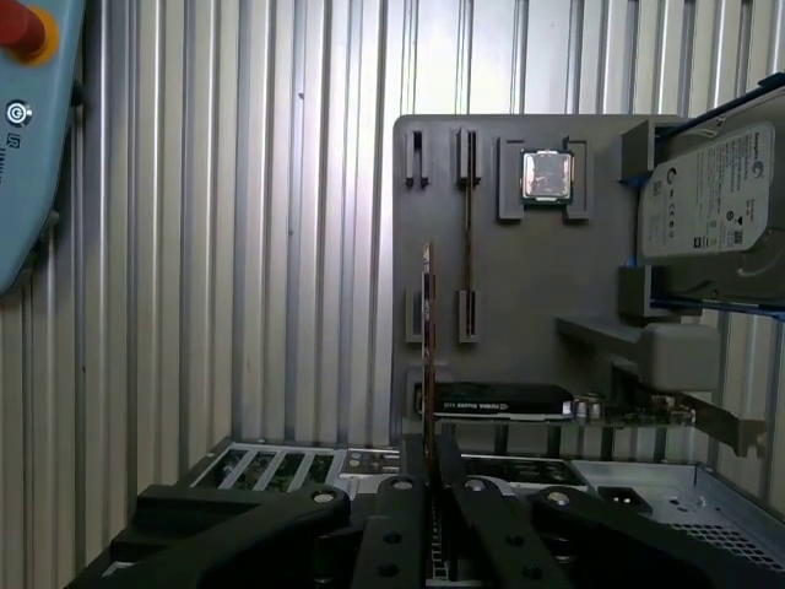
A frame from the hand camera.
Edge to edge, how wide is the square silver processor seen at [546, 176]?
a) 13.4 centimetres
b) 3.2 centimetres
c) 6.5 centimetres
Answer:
b)
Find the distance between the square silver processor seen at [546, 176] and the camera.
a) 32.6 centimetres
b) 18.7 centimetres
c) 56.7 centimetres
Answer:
a)
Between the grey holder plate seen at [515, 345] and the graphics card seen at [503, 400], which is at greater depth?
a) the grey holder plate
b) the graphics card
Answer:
a)
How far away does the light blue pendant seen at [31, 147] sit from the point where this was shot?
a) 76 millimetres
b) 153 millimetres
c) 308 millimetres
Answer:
c)
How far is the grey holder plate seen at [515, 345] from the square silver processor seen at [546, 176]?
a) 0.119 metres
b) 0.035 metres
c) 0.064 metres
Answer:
a)
